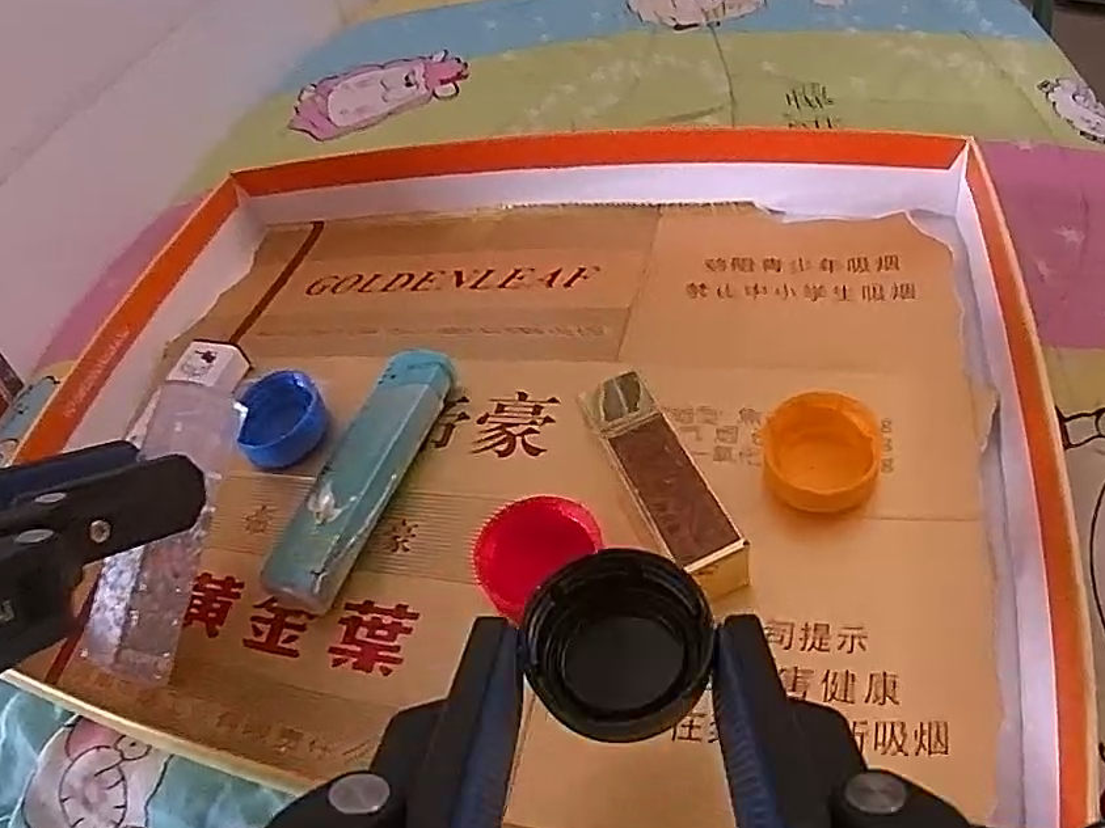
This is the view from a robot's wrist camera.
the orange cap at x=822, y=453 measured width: 1.2 inches
